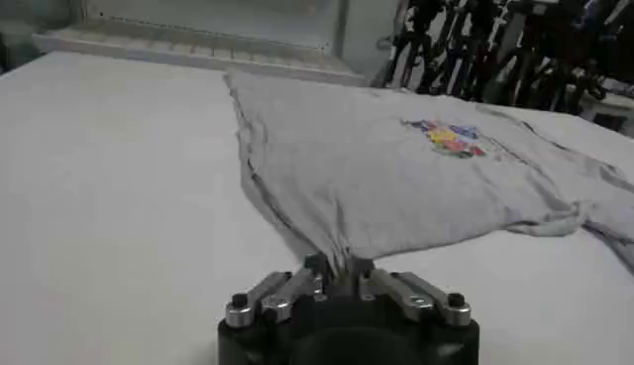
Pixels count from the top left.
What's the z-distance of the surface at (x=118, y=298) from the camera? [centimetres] It's 21.4 centimetres away.
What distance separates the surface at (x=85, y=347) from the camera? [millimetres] The surface at (x=85, y=347) sits about 186 millimetres away.
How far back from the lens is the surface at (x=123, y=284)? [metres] The camera is 0.222 metres from the surface at (x=123, y=284).
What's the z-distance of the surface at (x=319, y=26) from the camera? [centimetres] About 125.8 centimetres from the camera.
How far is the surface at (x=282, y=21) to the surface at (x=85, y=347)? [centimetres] Estimated: 121.9 centimetres.
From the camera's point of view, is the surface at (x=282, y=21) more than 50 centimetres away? yes
